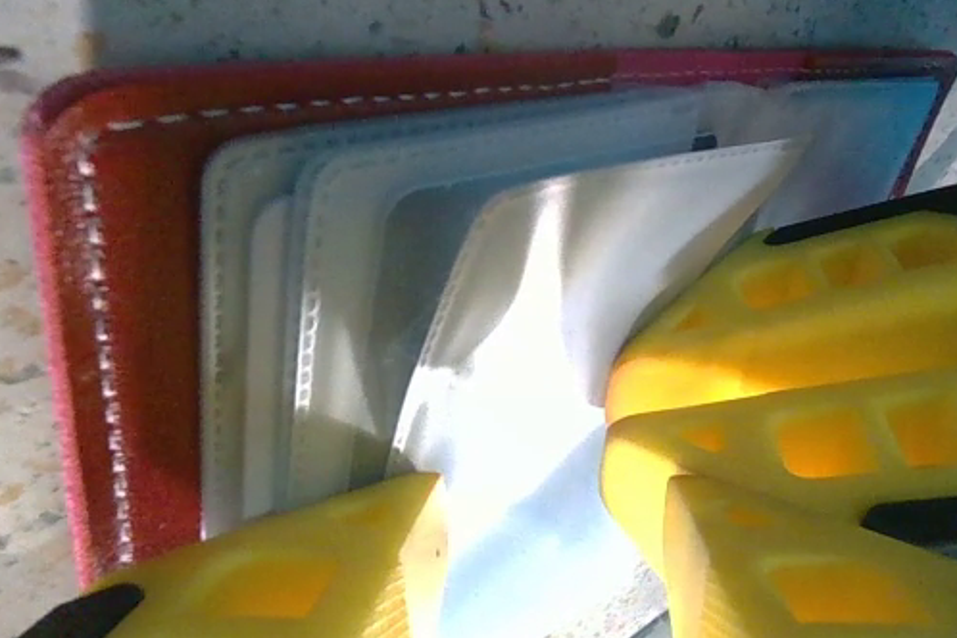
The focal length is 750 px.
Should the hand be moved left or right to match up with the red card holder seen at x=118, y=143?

left

